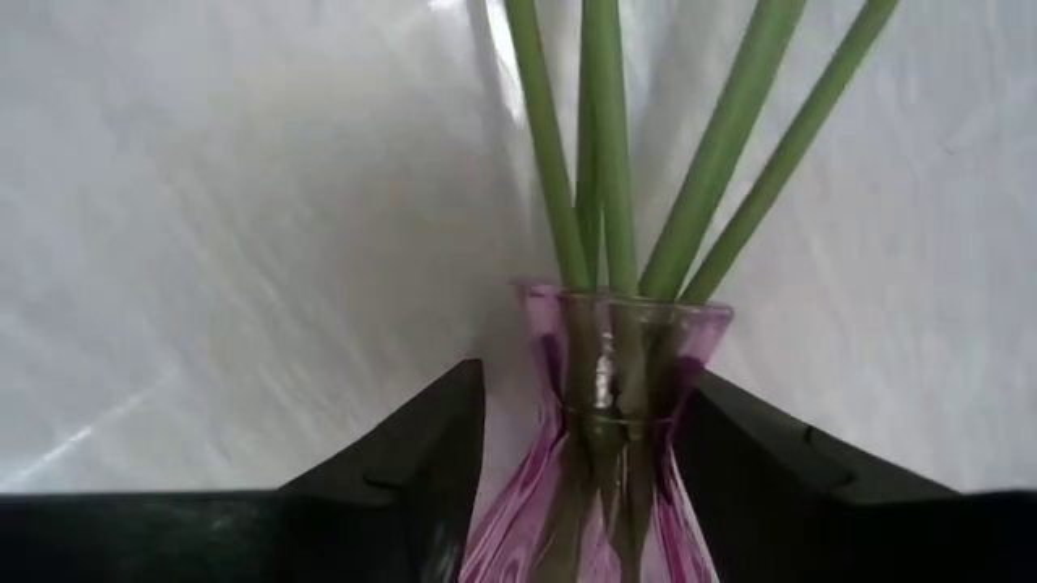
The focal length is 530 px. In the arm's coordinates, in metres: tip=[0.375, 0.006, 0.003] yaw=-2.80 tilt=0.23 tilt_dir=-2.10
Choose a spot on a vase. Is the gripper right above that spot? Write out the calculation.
Vase: at (588, 519)
Where the gripper would land: (576, 384)
Error right in the picture ≈ 0.000 m
Error up in the picture ≈ -0.022 m
Picture right, in the arm's axes = (cos(yaw), sin(yaw)) = (cos(-2.80), sin(-2.80)) = (-0.942, -0.335)
Picture up, in the arm's axes = (-sin(yaw), cos(yaw)) = (0.335, -0.942)
Move = error right × picture right + error up × picture up = 0.000 × (-0.942, -0.335) + (-0.022) × (0.335, -0.942) = (-0.007, 0.021) m
New position = tip + move = (0.375, 0.006) + (-0.007, 0.021) = (0.368, 0.027) m
Distance to move = √((-0.007)² + 0.021²) = 0.022 m
Lined up (within 0.02 m)? 0.022 ≥ 0.02, so no
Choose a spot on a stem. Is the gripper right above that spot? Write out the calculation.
Stem: at (768, 38)
Where the gripper would land: (576, 384)
Error right in the picture ≈ 0.036 m
Error up in the picture ≈ 0.068 m
Picture right, in the arm's axes = (cos(yaw), sin(yaw)) = (cos(-2.80), sin(-2.80)) = (-0.942, -0.335)
Picture up, in the arm's axes = (-sin(yaw), cos(yaw)) = (0.335, -0.942)
Move = error right × picture right + error up × picture up = 0.036 × (-0.942, -0.335) + 0.068 × (0.335, -0.942) = (-0.011, -0.076) m
New position = tip + move = (0.375, 0.006) + (-0.011, -0.076) = (0.364, -0.070) m
Distance to move = √((-0.011)² + (-0.076)²) = 0.077 m
Lined up (within 0.02 m)? 0.077 ≥ 0.02, so no
